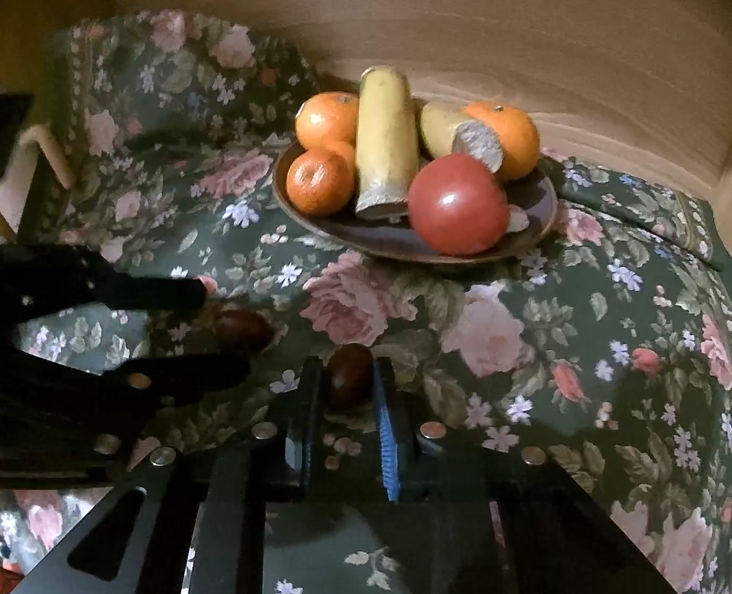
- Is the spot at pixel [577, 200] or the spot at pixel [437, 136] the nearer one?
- the spot at pixel [437, 136]
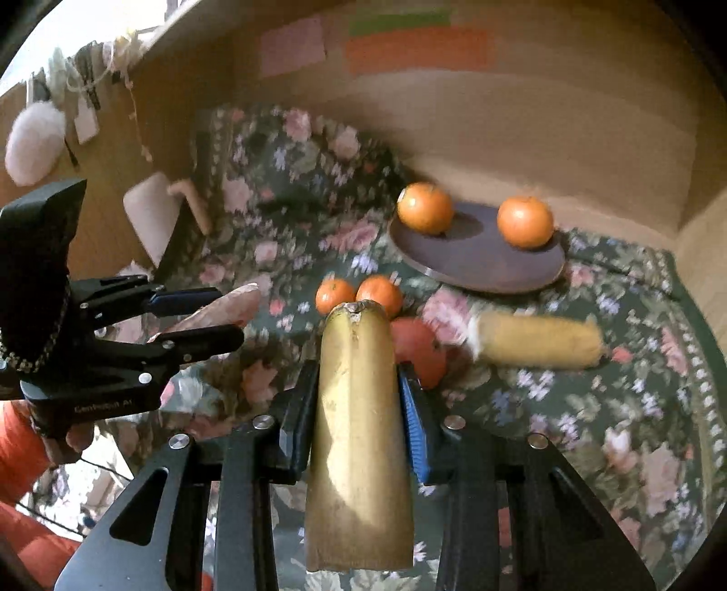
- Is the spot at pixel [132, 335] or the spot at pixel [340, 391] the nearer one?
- the spot at pixel [340, 391]
